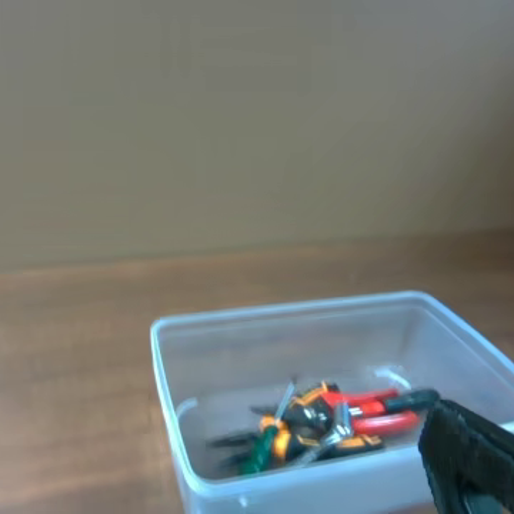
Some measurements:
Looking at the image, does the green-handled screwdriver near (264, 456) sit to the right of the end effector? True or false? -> True
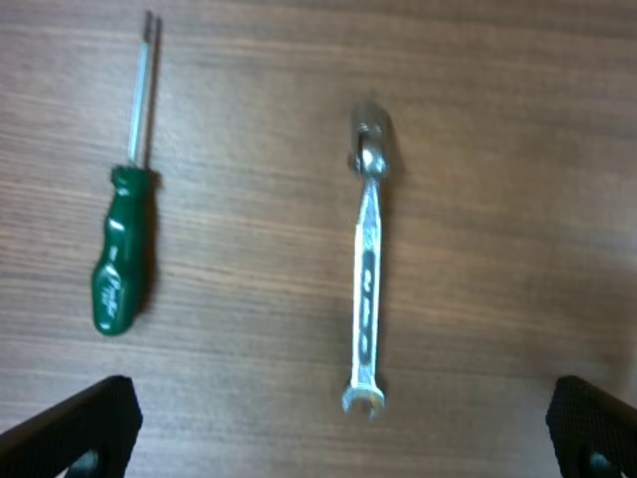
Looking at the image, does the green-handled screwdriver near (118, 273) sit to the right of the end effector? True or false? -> False
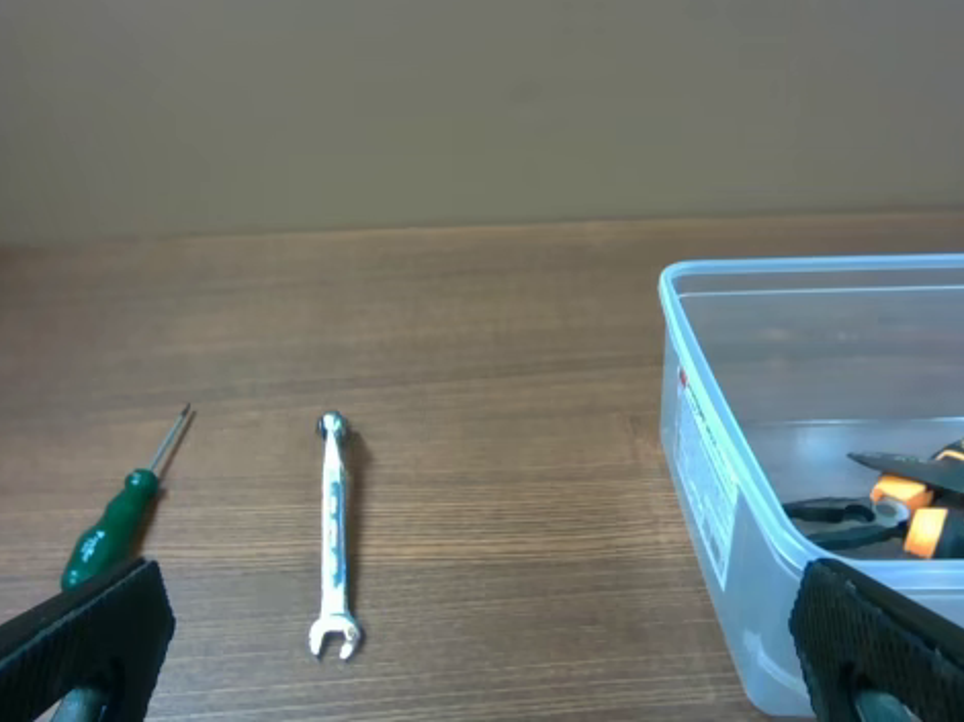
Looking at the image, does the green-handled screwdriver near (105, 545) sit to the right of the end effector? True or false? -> False
